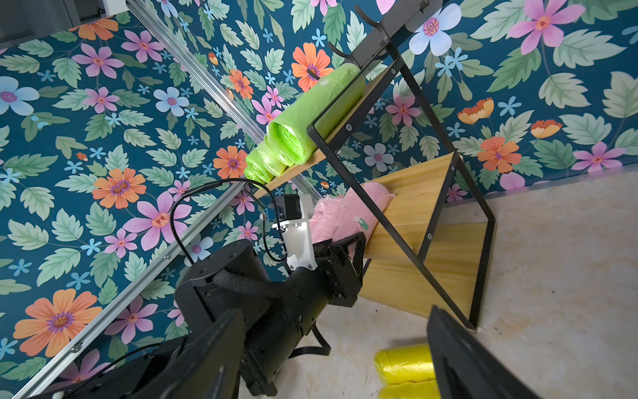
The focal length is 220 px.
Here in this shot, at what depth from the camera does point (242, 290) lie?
0.179 meters

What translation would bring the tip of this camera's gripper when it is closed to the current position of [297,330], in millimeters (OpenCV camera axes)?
(-30, 68, 114)

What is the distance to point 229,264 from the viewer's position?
18.1 centimetres

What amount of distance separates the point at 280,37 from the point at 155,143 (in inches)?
17.44

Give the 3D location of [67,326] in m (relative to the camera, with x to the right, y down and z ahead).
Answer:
(-0.556, 0.260, 0.473)

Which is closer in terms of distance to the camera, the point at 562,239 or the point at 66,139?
the point at 562,239

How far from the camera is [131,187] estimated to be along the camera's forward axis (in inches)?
22.83

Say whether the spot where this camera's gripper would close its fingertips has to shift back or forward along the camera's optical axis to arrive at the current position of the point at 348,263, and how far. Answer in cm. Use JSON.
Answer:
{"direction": "forward", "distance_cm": 16.3}

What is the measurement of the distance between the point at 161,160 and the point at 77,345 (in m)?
0.416

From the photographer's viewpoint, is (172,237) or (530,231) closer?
(530,231)

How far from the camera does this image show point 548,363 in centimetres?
26.4

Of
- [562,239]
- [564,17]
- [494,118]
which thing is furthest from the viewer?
[494,118]

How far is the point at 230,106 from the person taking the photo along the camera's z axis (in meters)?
0.739

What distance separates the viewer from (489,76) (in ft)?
1.271

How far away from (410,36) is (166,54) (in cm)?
71.6

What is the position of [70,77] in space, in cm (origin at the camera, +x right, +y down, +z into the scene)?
(-63.7, -26.6, 54.7)

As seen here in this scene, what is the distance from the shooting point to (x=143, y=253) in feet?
1.873

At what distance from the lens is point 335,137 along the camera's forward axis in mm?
226

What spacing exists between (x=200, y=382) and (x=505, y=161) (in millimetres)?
575

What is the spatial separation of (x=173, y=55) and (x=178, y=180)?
0.365 meters

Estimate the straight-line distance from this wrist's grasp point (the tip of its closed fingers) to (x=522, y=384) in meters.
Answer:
0.062

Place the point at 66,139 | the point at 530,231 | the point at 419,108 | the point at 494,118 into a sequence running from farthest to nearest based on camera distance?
the point at 66,139
the point at 419,108
the point at 494,118
the point at 530,231

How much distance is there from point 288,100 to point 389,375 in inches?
24.10

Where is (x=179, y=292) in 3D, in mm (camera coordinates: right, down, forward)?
(-121, 74, 180)

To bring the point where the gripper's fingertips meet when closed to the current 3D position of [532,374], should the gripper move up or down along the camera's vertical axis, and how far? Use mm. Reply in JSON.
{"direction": "down", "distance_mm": 151}

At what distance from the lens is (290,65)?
0.548 metres

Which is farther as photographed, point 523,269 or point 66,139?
point 66,139
